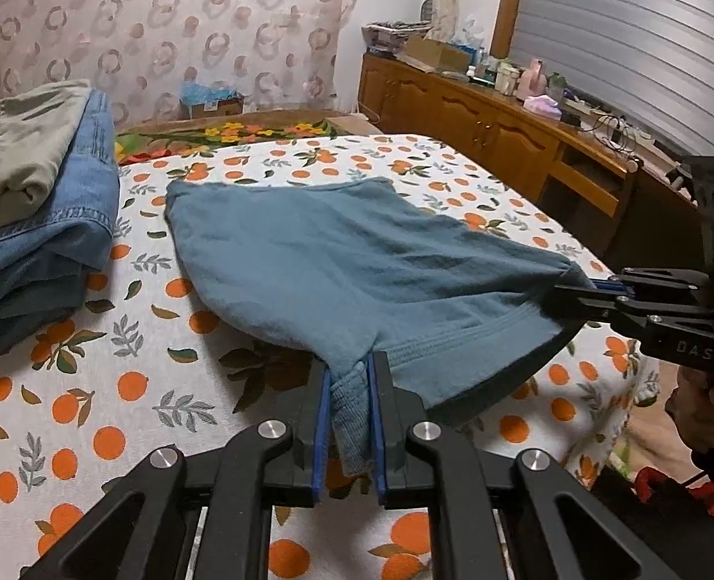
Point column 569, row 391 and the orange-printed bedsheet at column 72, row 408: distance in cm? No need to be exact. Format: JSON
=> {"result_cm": 32}
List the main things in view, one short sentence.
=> There's a teal garment, a pile of clothes including denim, a sheet printed with oranges, a wooden cabinet with clutter on top, a patterned curtain and two grippers.
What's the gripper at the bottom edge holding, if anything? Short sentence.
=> It's pinching the edge of a teal, blue-grey garment.
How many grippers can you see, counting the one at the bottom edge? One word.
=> Two
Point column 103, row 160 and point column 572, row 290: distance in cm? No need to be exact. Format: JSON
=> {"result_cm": 33}
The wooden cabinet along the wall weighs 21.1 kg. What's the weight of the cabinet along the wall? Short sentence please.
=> The cabinet weighs 21.1 kg.
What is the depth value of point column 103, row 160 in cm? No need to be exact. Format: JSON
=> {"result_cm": 21}
